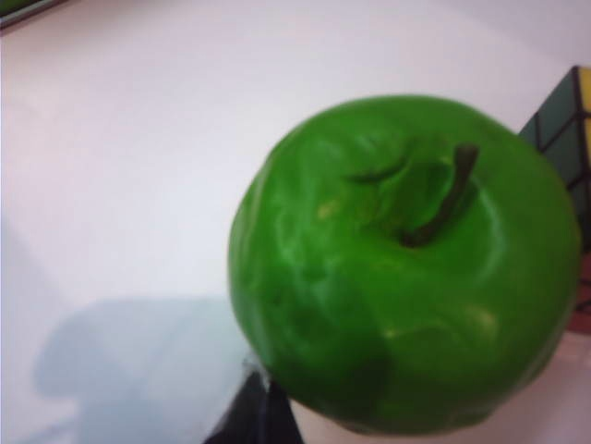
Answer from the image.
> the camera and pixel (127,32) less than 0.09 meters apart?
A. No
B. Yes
A
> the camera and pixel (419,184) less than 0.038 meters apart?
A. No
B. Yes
A
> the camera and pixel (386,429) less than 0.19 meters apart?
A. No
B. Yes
B
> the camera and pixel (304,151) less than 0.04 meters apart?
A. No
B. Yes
A
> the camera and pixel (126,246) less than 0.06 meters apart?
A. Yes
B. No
B
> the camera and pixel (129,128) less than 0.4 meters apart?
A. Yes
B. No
A
